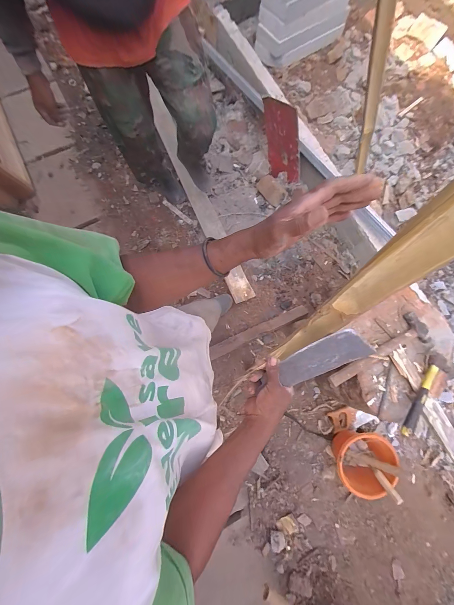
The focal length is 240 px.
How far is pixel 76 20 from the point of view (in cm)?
59.9

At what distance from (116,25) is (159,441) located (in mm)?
1004

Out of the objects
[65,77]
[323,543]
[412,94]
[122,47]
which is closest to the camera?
[122,47]

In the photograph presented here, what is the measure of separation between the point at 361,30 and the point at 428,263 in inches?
86.16

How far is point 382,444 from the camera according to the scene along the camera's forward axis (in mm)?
1034

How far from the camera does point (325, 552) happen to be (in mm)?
1098

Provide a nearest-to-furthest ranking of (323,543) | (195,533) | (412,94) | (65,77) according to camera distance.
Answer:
(195,533)
(323,543)
(412,94)
(65,77)

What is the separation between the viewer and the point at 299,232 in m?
0.260

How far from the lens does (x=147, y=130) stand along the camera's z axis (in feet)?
3.218

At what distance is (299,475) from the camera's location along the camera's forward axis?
1.167 m

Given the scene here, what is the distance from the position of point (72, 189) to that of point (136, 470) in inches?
68.64

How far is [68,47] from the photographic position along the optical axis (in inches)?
25.19

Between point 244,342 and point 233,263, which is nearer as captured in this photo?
point 233,263

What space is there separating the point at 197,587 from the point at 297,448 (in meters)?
0.764

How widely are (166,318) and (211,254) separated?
0.273 meters

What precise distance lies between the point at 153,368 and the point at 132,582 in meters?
0.166

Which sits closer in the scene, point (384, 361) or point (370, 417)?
point (384, 361)

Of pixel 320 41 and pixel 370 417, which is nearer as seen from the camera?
pixel 370 417

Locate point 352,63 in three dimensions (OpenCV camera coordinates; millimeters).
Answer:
(751, -1432, 1444)

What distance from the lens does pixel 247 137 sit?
4.964ft

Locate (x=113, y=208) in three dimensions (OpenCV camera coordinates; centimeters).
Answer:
(-68.9, -57.1, 146.4)

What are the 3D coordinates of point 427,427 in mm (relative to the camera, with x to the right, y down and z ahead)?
(1044, 652, 1254)

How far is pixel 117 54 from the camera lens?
70.4 cm
